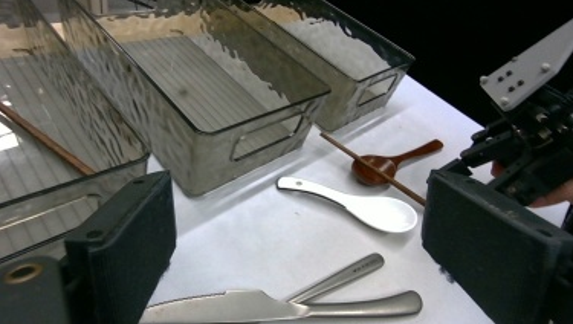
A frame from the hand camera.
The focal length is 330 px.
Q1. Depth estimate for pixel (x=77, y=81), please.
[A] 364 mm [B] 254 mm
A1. [B]

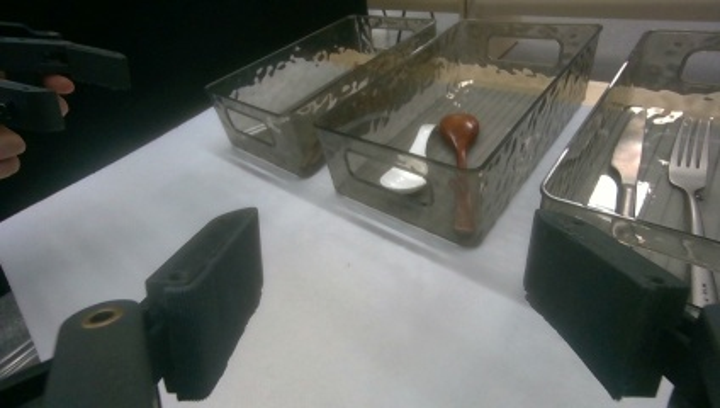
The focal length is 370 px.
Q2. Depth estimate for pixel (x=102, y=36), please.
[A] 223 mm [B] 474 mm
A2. [B]

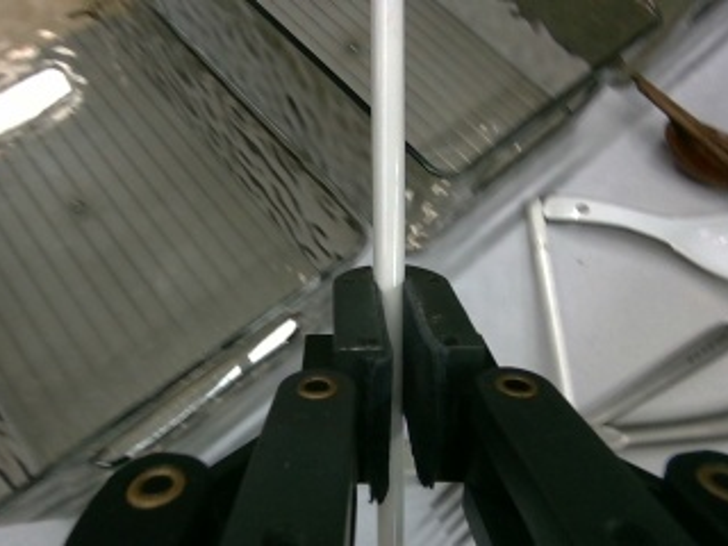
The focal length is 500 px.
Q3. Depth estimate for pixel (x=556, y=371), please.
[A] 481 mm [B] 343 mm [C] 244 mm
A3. [C]

